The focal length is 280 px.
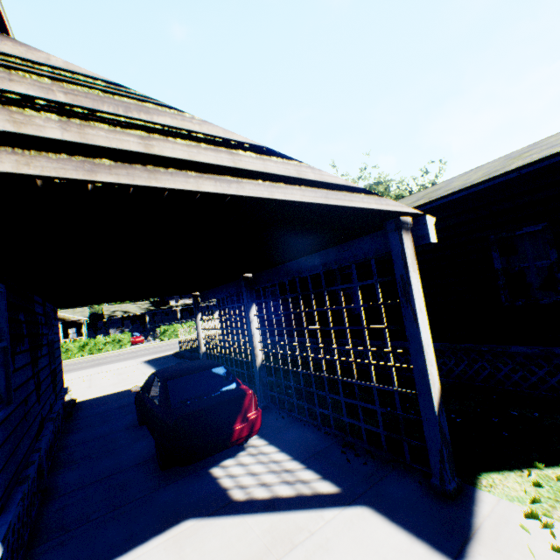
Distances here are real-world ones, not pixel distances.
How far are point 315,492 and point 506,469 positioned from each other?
2.71m

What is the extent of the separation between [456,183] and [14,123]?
8836mm

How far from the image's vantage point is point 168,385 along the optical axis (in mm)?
5723

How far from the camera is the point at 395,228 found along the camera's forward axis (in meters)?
3.88

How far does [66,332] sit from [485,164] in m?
51.8

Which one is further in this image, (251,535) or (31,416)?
(31,416)

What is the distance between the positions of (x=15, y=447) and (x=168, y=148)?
4253mm

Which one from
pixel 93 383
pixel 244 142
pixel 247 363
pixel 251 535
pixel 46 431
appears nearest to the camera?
pixel 244 142

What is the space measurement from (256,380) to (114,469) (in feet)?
11.6

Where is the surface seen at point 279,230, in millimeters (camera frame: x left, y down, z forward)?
(6, -629, 3564)

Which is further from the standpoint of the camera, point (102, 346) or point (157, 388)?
point (102, 346)

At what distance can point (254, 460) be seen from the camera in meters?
5.14

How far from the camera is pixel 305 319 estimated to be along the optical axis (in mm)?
12062

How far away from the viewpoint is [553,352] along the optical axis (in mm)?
5543

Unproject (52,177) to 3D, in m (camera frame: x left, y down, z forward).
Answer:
(1.33, -0.60, 1.63)

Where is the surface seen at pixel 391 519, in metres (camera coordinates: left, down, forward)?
(-1.35, 2.90, 3.40)

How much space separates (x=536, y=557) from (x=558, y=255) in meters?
5.11

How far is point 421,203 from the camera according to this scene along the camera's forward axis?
6324 mm

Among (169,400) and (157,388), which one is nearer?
(169,400)

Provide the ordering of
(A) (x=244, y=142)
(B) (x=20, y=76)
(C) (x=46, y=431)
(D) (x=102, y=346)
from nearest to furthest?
(B) (x=20, y=76) < (A) (x=244, y=142) < (C) (x=46, y=431) < (D) (x=102, y=346)

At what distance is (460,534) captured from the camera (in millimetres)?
3064

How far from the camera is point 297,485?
14.0 ft

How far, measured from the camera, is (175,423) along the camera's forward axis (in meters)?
4.80
